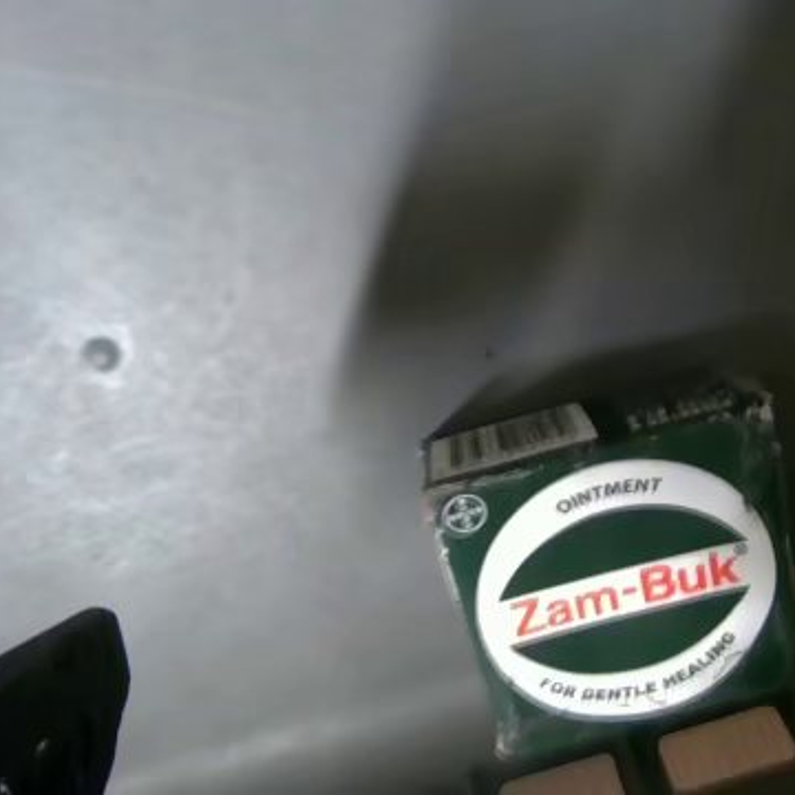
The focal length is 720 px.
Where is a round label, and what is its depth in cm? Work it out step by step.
Position in the image: (623, 592)
Edge pixels: (475, 609), (775, 571)
Size in pixels = sqrt((775 - 475)^2 + (609 - 571)^2) = 302 px
Actual size: about 5.6 cm
Distance from the camera = focal length * actual size / size in pixels = 720 * 5.6 / 302 = 13.4 cm
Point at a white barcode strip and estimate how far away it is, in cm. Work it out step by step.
Position in the image: (531, 433)
Edge pixels: (430, 463), (589, 419)
Size in pixels = sqrt((589 - 430)^2 + (463 - 419)^2) = 165 px
Actual size: about 3.0 cm
Distance from the camera = focal length * actual size / size in pixels = 720 * 3.0 / 165 = 13.1 cm
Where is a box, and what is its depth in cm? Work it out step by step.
Position in the image: (610, 517)
Edge pixels: (457, 600), (787, 527)
Size in pixels = sqrt((787 - 457)^2 + (600 - 527)^2) = 338 px
Actual size: about 6.2 cm
Distance from the camera = focal length * actual size / size in pixels = 720 * 6.2 / 338 = 13.2 cm
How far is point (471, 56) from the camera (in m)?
0.12
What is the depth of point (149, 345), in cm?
13.5
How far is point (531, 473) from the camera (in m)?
0.12
